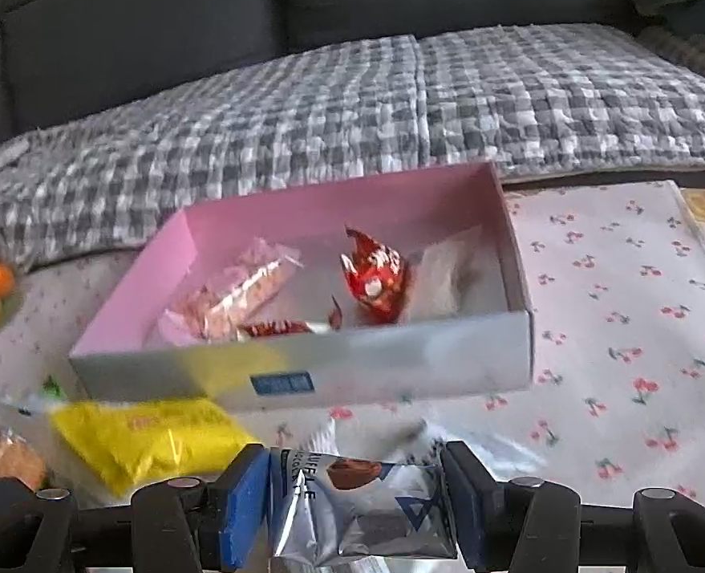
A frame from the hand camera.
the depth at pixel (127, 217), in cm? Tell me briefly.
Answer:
In this image, the depth of pixel (127, 217) is roughly 50.7 centimeters.
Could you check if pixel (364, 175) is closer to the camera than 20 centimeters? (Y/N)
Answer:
N
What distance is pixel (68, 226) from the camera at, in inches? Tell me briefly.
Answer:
Pixel (68, 226) has a depth from the camera of 20.7 inches.
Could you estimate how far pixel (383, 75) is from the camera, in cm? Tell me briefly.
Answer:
The z-distance from the camera to pixel (383, 75) is 64.3 centimeters.
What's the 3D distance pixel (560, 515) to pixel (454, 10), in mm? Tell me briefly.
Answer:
The vector from pixel (560, 515) to pixel (454, 10) has a length of 877 millimeters.
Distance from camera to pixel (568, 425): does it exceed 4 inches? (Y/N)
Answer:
Y
